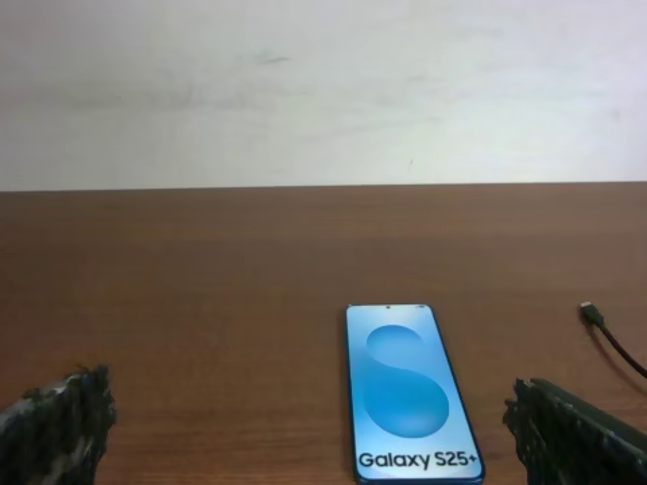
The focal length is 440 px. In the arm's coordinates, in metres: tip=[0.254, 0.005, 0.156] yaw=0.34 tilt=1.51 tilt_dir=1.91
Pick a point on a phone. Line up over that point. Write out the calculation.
Phone: pixel (415, 443)
Spot straight below the gripper: below the picture
Offset right in the picture ≈ 0.055 m
Offset up in the picture ≈ 0.106 m
Picture right, in the arm's axes = (cos(yaw), sin(yaw)) = (cos(0.34), sin(0.34)) = (0.943, 0.333)
Picture up, in the arm's axes = (-sin(yaw), cos(yaw)) = (-0.333, 0.943)
Move = offset right · picture right + offset up · picture up = 0.055 · (0.943, 0.333) + 0.106 · (-0.333, 0.943) = (0.017, 0.118) m
Goal = tip + move = (0.254, 0.005) + (0.017, 0.118) = (0.271, 0.123) m
Distance to move = √(0.017² + 0.118²) = 0.119 m
Already lined up (within 0.02 m)? 0.119 ≥ 0.02, so no
